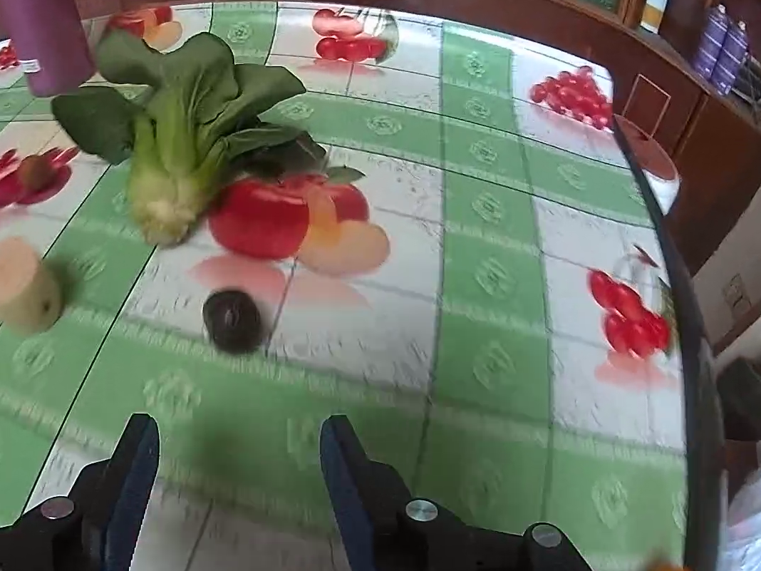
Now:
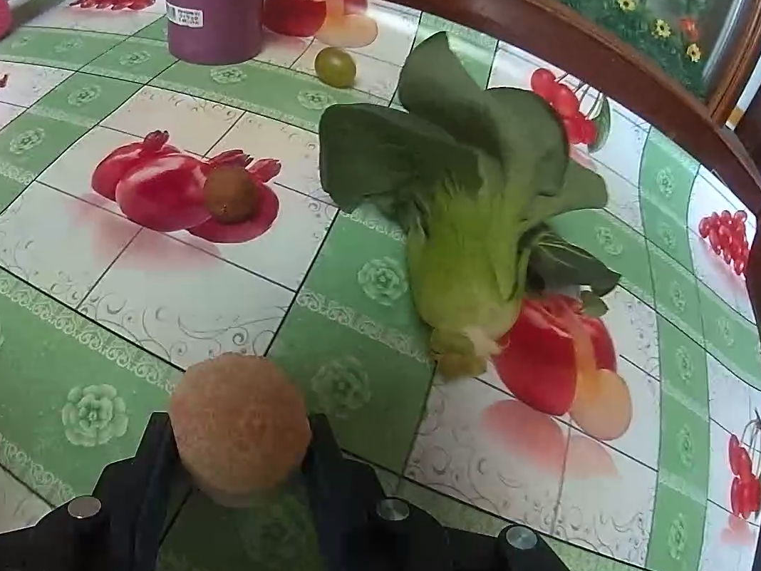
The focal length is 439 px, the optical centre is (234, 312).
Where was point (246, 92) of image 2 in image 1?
hidden
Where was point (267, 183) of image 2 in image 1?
[68, 162]
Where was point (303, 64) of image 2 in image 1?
hidden
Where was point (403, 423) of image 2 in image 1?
[124, 280]
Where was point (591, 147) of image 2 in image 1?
[380, 59]
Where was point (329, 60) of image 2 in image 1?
hidden
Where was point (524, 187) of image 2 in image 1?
[179, 98]
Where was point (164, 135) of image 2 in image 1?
[14, 151]
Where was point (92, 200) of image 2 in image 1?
out of view
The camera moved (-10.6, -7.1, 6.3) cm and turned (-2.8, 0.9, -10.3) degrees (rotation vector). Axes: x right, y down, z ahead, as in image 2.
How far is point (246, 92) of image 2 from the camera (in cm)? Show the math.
Same point in image 1: hidden, so can't triangulate
Depth: about 22.8 cm
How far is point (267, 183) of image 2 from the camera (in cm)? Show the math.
Same point in image 1: (68, 162)
Lens distortion: too large to triangulate
Depth: about 18.9 cm
